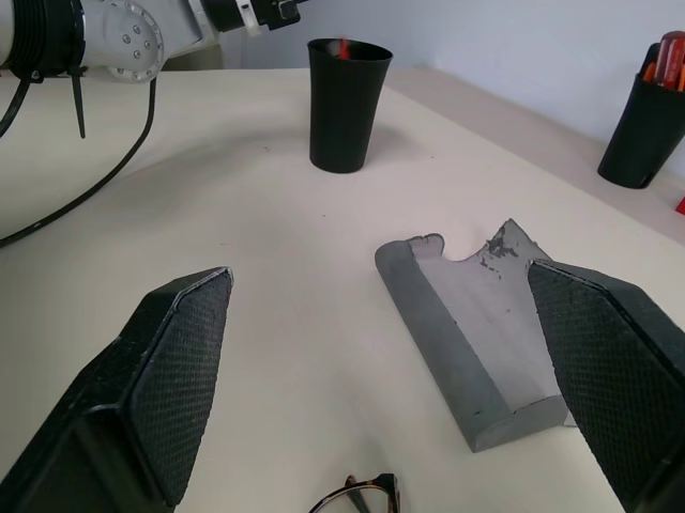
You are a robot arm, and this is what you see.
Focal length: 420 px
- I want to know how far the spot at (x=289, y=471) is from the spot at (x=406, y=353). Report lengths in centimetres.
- 10.0 centimetres
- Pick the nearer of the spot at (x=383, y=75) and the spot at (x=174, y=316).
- the spot at (x=174, y=316)
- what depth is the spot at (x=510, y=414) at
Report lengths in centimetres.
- 20.1 centimetres
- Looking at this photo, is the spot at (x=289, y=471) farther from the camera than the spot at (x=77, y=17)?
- no
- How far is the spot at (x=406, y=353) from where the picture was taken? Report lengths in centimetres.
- 26.0 centimetres
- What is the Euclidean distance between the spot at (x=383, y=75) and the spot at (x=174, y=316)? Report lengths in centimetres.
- 37.3 centimetres
